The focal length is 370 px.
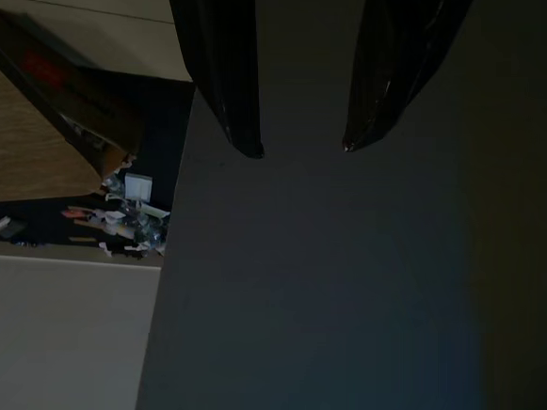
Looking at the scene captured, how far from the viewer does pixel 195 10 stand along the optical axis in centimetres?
6.7

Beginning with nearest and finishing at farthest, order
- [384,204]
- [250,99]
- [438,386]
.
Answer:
[250,99]
[438,386]
[384,204]

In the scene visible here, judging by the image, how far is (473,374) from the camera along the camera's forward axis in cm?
30.4

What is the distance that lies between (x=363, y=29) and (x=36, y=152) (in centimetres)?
20.7

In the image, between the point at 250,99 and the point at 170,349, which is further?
the point at 170,349

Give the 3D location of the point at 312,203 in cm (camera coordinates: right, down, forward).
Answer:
(3.7, -0.1, 36.0)

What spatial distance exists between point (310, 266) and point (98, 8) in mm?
914

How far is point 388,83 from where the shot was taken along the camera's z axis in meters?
0.08

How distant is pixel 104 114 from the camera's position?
42.05 inches

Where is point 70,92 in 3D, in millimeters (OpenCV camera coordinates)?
(-537, -298, 1007)

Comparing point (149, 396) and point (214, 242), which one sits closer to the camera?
point (149, 396)

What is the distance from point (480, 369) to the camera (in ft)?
1.01

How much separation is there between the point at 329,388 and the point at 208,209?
172 millimetres

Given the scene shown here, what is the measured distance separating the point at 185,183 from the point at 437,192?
25.4 cm

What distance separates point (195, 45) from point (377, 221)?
313 millimetres

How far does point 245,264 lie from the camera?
0.32 meters

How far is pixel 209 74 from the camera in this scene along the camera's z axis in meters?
0.08

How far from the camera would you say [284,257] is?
32.5cm

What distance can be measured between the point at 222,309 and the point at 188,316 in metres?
0.03

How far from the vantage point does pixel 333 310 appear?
1.014 feet

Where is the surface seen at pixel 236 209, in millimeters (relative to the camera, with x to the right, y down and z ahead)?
(-32, 4, 340)

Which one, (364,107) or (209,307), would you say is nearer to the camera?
(364,107)

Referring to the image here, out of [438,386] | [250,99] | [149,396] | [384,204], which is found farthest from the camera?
[384,204]
